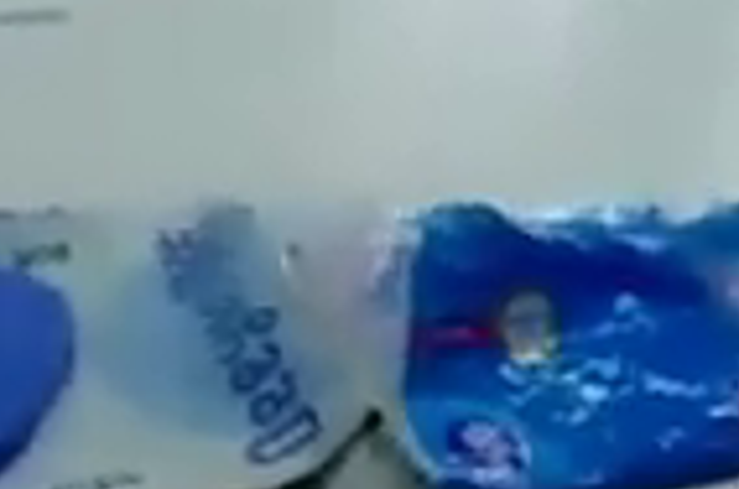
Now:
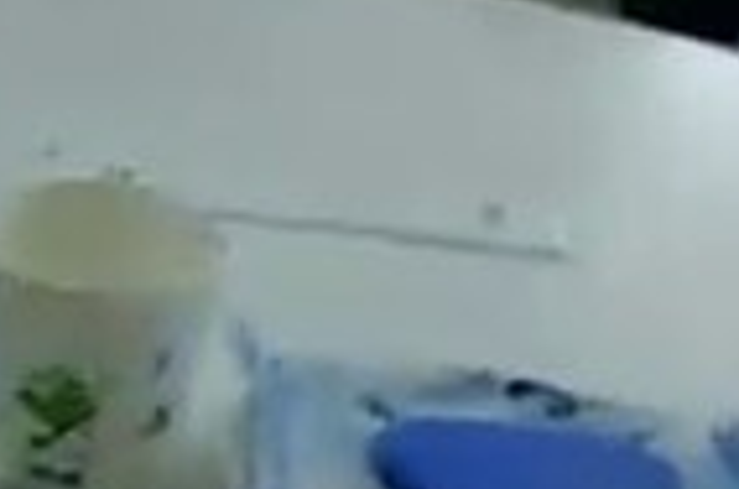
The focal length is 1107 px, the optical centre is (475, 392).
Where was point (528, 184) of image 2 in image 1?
out of view
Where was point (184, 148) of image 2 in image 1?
out of view
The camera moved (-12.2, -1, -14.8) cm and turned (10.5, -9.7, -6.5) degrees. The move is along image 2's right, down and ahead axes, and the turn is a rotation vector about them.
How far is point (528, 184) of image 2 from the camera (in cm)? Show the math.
Same point in image 1: out of view, so can't triangulate
Estimated depth ≈ 63.0 cm
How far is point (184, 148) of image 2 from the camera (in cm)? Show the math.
Same point in image 1: out of view, so can't triangulate
Estimated depth ≈ 54.5 cm
